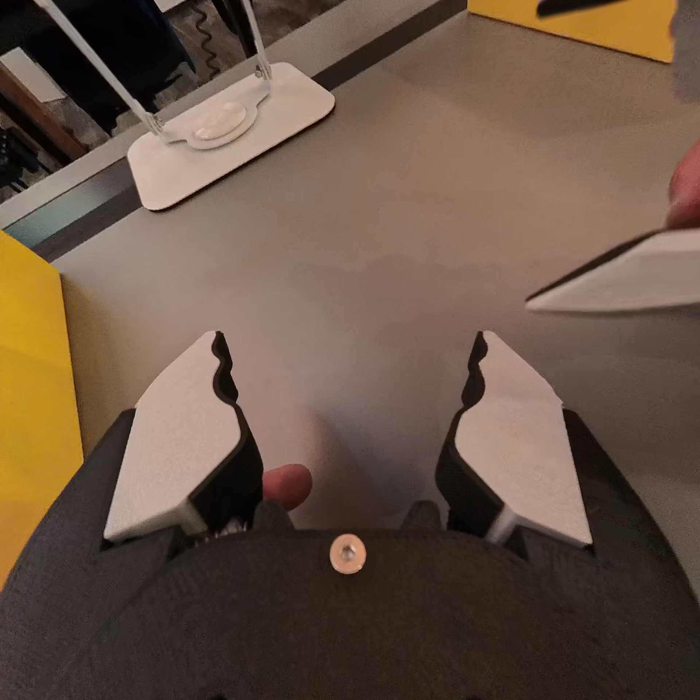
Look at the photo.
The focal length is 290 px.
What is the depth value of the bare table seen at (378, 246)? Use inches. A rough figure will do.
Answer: 8 inches
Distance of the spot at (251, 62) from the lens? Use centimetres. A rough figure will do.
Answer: 40 centimetres
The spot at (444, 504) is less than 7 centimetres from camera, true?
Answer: No
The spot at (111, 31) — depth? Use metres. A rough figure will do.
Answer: 1.26 metres
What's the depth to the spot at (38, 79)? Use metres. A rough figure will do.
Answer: 2.38 metres
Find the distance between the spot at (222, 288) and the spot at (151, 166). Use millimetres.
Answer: 218 millimetres
